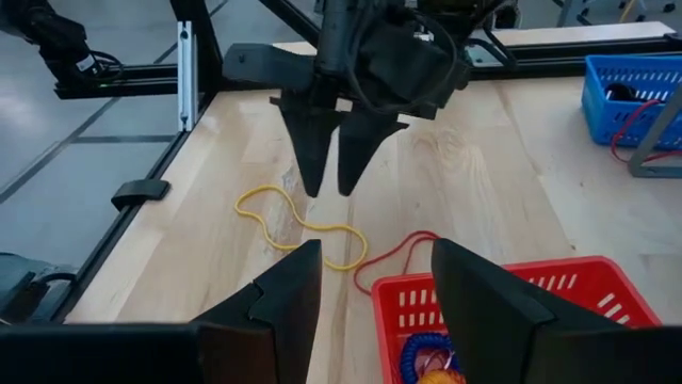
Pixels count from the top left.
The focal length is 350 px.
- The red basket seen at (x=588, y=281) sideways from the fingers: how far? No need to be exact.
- 148 mm to the right
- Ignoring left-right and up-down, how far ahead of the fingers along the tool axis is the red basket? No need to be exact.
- 91 mm
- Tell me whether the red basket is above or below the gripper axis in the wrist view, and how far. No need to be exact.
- 75 mm down
